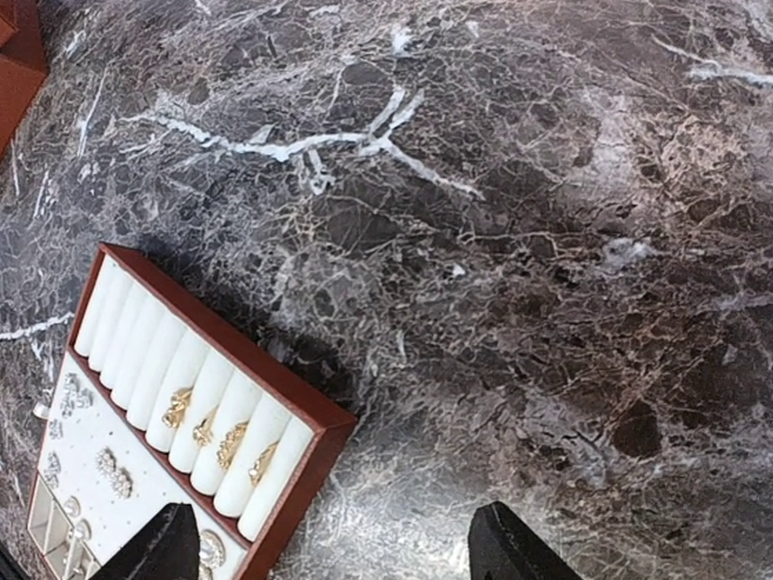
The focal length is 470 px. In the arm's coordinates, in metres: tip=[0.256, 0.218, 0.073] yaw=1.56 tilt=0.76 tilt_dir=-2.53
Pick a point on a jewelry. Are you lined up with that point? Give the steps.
Jewelry: pixel (181, 398)
Spot straight below the gripper: (428, 469)
Offset right in the image ~ -0.092 m
Offset up in the image ~ 0.022 m
Image right, in the arm's axes = (cos(yaw), sin(yaw)) = (cos(1.56), sin(1.56)) = (0.011, 1.000)
Image up, in the arm's axes = (-sin(yaw), cos(yaw)) = (-1.000, 0.011)
Move = offset right * image right + offset up * image up = -0.092 * (0.011, 1.000) + 0.022 * (-1.000, 0.011) = (-0.023, -0.092) m
New position = tip + move = (0.256, 0.218) + (-0.023, -0.092) = (0.233, 0.126) m
Length of the move = sqrt((-0.023)**2 + (-0.092)**2) = 0.095 m
Lined up (within 0.02 m)? 0.095 >= 0.02, so no
